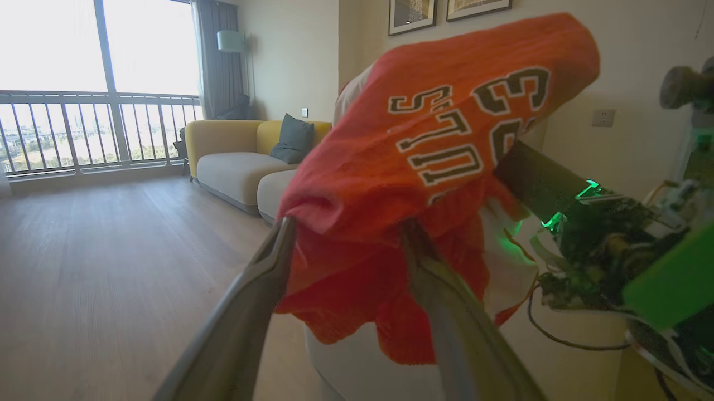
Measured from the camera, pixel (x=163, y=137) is 116.3 in away.
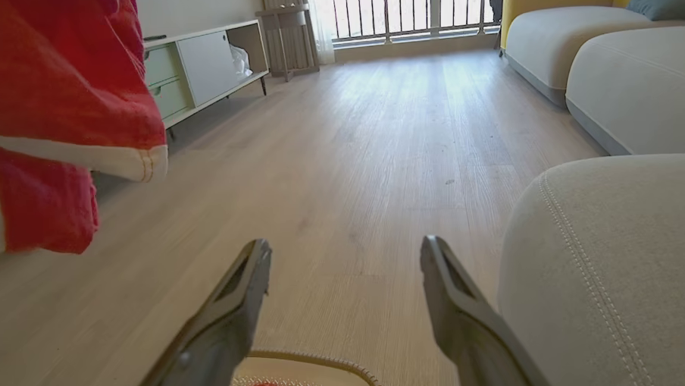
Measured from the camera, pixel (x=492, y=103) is 70.5 in away.
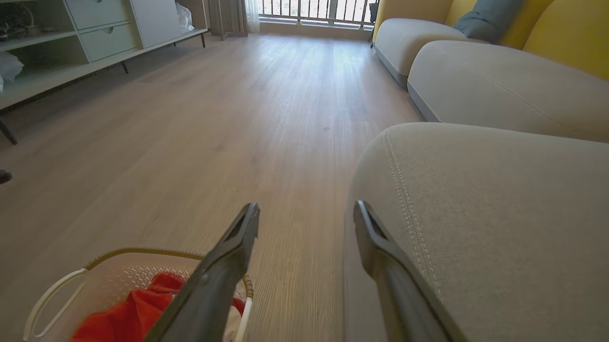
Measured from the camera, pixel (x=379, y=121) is 45.6 in away.
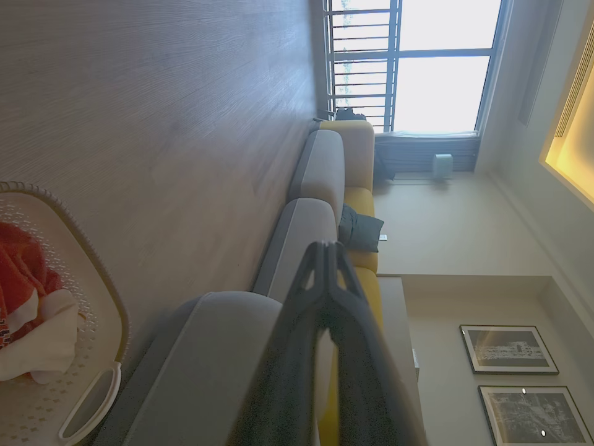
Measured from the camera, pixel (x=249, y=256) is 54.8 in away.
